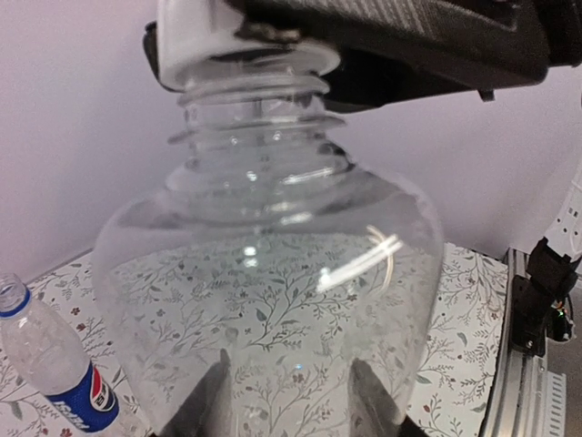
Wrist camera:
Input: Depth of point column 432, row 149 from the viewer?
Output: Approximately 61.7 cm.
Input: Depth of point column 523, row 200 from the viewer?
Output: Approximately 54.5 cm.
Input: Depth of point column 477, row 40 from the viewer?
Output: Approximately 4.8 cm.
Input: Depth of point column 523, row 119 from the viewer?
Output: Approximately 48.0 cm.
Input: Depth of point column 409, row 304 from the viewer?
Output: Approximately 27.5 cm.
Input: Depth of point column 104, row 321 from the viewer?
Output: Approximately 39.4 cm.
